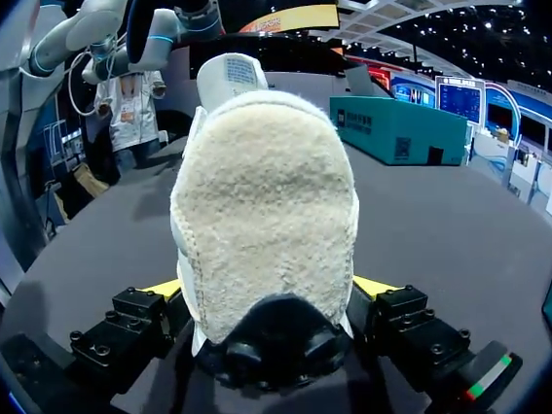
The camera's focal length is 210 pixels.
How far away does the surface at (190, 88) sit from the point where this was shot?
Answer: about 2.07 meters
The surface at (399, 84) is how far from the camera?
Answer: about 4.09 meters
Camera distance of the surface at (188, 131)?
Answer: about 2.26 meters
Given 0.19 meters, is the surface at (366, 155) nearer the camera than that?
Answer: no
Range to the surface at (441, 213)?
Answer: about 0.21 meters
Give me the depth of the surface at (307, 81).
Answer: about 2.24 meters
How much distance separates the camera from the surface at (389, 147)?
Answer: about 0.37 meters
